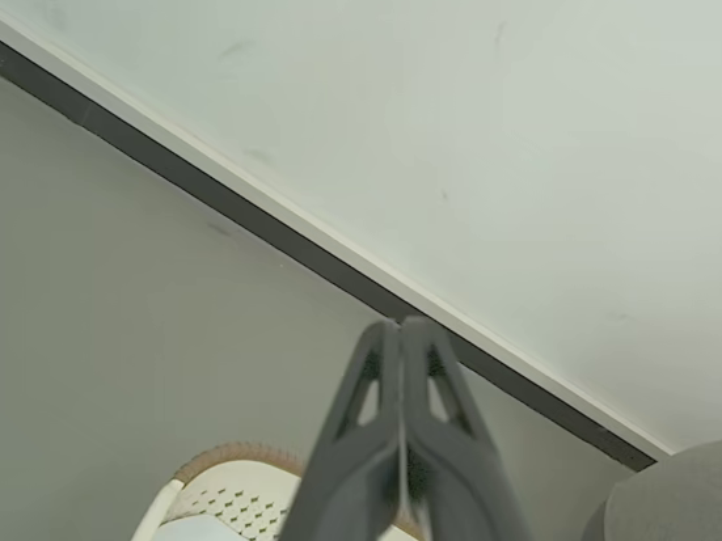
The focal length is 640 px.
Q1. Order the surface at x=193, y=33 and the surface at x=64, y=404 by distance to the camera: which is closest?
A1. The surface at x=64, y=404.

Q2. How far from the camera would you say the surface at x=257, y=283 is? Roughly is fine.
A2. 77cm.

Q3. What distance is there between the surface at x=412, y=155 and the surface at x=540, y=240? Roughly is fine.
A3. 19cm.

